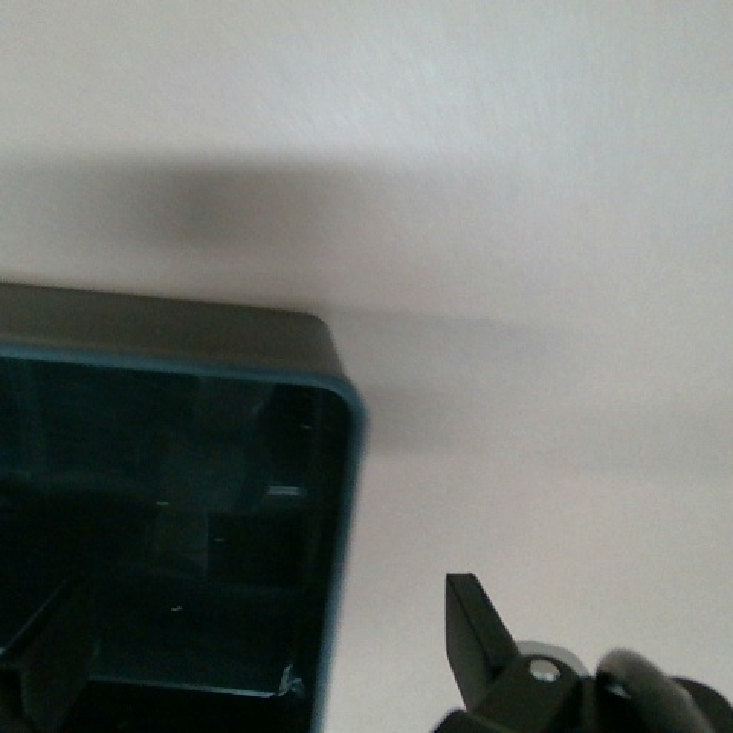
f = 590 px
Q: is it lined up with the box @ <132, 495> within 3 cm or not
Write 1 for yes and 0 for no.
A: 0
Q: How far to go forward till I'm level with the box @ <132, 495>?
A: 4.5 in
